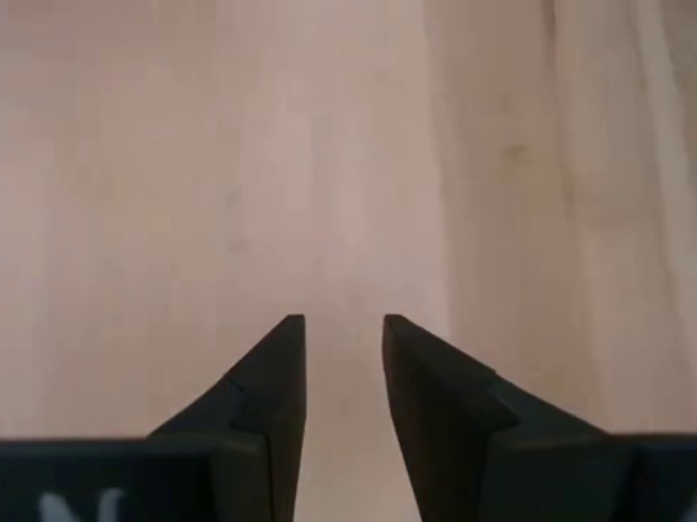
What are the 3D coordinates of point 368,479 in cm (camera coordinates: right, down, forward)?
(0.6, 7.3, 15.9)

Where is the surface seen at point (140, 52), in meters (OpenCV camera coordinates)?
(-0.079, -0.079, 0.172)

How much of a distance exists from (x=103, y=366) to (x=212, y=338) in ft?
0.127

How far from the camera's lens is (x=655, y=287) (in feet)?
0.577

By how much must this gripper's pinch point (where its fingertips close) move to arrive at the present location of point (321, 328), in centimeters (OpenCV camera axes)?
(-1.1, 0.5, 5.5)

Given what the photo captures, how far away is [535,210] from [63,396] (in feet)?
0.585

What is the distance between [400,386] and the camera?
10.1cm

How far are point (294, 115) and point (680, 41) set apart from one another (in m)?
0.150

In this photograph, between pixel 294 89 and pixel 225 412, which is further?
pixel 294 89

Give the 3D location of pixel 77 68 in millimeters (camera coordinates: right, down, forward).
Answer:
(-102, -73, 169)

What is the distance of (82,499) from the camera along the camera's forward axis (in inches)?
1.35

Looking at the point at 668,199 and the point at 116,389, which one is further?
the point at 668,199

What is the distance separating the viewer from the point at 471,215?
174 mm

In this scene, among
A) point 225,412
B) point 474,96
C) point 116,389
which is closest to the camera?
point 225,412

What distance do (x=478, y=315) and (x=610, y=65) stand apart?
4.27 inches

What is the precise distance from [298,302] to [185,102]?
8.5 centimetres

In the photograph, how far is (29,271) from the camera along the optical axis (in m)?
0.158

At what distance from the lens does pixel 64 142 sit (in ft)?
0.540

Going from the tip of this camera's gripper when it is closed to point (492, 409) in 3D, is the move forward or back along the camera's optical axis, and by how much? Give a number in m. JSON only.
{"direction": "back", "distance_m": 0.043}

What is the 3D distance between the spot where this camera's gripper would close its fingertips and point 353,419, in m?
0.062

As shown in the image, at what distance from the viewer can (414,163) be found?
0.574ft

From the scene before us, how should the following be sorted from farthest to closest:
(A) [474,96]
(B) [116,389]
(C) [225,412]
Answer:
(A) [474,96] > (B) [116,389] > (C) [225,412]

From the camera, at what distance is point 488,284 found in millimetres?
171

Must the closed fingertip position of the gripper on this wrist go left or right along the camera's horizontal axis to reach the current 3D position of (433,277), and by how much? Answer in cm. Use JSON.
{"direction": "right", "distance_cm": 2.8}

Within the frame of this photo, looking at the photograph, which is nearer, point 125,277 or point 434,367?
point 434,367

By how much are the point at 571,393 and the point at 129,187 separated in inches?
6.75

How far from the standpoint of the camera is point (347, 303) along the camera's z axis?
0.166 meters
